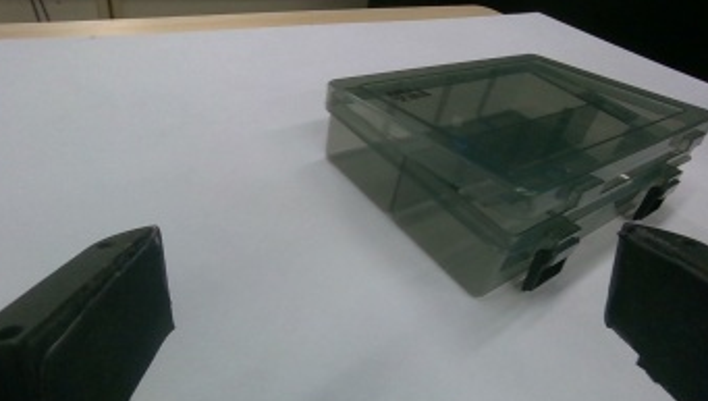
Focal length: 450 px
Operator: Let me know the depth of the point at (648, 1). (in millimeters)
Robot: 959
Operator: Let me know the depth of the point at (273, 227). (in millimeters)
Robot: 220
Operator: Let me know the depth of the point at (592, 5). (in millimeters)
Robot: 1062
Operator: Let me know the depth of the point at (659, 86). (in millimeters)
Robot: 494
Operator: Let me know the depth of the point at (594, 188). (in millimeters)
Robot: 207
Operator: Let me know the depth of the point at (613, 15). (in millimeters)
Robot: 1026
